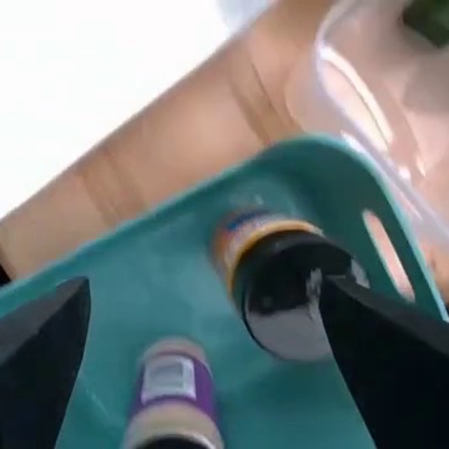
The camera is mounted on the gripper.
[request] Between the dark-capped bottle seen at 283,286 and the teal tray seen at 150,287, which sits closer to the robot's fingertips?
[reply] the dark-capped bottle
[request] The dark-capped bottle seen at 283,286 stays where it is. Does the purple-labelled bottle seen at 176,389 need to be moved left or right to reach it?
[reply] right
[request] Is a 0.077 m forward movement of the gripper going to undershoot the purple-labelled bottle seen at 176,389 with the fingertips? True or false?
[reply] false
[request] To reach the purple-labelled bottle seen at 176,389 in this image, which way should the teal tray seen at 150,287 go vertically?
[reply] down
